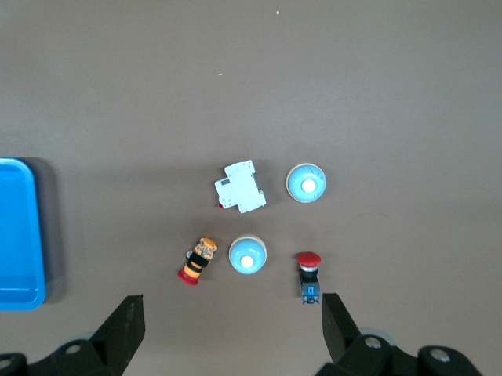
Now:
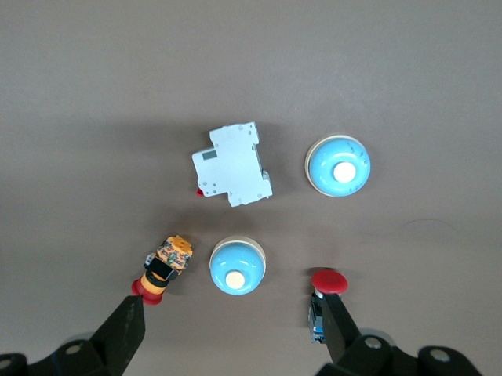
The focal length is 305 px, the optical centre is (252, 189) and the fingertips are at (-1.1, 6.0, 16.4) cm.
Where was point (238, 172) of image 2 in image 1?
[243, 191]
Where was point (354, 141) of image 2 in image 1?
[313, 166]
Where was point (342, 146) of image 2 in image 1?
[306, 170]
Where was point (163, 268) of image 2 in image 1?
[198, 259]
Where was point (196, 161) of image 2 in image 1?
[217, 186]
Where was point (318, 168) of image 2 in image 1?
[293, 184]
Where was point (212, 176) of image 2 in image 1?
[227, 195]
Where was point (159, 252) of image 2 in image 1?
[195, 248]
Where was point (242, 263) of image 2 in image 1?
[251, 251]
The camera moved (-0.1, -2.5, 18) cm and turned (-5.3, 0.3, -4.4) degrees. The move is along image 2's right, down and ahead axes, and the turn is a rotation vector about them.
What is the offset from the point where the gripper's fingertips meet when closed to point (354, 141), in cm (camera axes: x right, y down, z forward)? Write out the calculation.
Same point in image 1: (313, 166)
Lens distortion: small
Without the rotation = (313, 166) rotated by (5.3, -0.3, 4.4) degrees = (315, 142)
Disparity in x = 315 - 354 = -39 px
Pixels from centre = 315 - 252 = 63 px
Depth = (focal length * move right - pixels from centre * move ahead) / disparity = (305 * (-0.1) - 63 * 18) / (-39) = (-30.5 - 1134) / (-39) = -1164.5 / (-39) = 29.9 cm
Right of the camera = (x - centre x) * depth / focal length = (354 - 252) * 29.9 / 305 = 10.0 cm
Down from the camera = (y - centre y) * depth / focal length = (141 - 189) * 29.9 / 305 = -4.7 cm
Offset = (right, down, depth) - fingertips = (10.0, -4.7, 29.9) - (-1.1, 6.0, 16.4) = (11.1, -10.7, 13.5) cm
Is that point where the fingertips would close? no
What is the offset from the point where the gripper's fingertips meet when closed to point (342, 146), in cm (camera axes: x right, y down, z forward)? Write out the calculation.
Same point in image 1: (306, 170)
Lens distortion: small
Without the rotation = (306, 170) rotated by (5.3, -0.3, 4.4) degrees = (307, 146)
Disparity in x = 307 - 342 = -35 px
Pixels from centre = 307 - 252 = 55 px
Depth = (focal length * move right - pixels from centre * move ahead) / disparity = (305 * (-0.1) - 55 * 18) / (-35) = (-30.5 - 990) / (-35) = -1020.5 / (-35) = 29.2 cm
Right of the camera = (x - centre x) * depth / focal length = (342 - 252) * 29.2 / 305 = 8.6 cm
Down from the camera = (y - centre y) * depth / focal length = (146 - 189) * 29.2 / 305 = -4.1 cm
Offset = (right, down, depth) - fingertips = (8.6, -4.1, 29.2) - (-1.1, 6.0, 16.4) = (9.7, -10.1, 12.8) cm
Is that point where the fingertips would close? no
